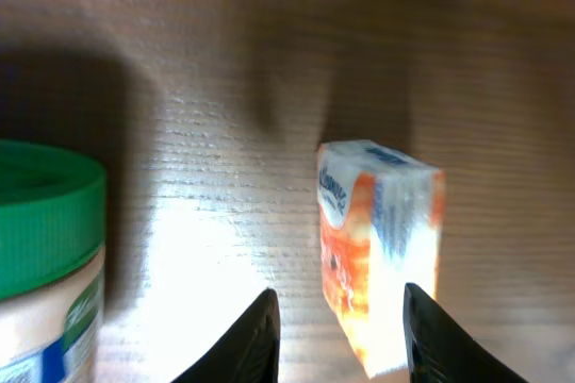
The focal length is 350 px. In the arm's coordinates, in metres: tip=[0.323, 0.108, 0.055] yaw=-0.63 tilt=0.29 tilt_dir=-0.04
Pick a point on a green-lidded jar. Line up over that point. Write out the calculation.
Green-lidded jar: pixel (51, 181)
Where the gripper would land: (298, 229)
Offset right in the image ~ -0.075 m
Offset up in the image ~ 0.035 m
Image right, in the arm's axes = (cos(yaw), sin(yaw)) = (cos(-0.63), sin(-0.63)) = (0.808, -0.589)
Image up, in the arm's axes = (-sin(yaw), cos(yaw)) = (0.589, 0.808)
Move = offset right * image right + offset up * image up = -0.075 * (0.808, -0.589) + 0.035 * (0.589, 0.808) = (-0.040, 0.072) m
Goal = tip + move = (0.323, 0.108) + (-0.040, 0.072) = (0.283, 0.180) m
Distance to move = sqrt((-0.040)**2 + 0.072**2) = 0.082 m
Lined up before the move (within 0.02 m)? 0.082 >= 0.02, so no
